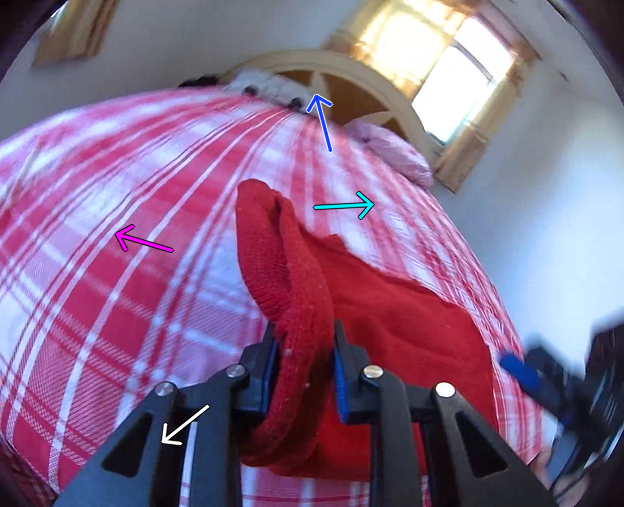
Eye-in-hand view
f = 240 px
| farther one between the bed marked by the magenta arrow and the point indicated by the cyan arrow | point indicated by the cyan arrow |
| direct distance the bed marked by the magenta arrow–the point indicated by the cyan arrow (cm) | 51 |
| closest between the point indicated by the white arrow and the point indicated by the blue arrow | point indicated by the white arrow |
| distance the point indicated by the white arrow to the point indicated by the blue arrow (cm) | 158 |
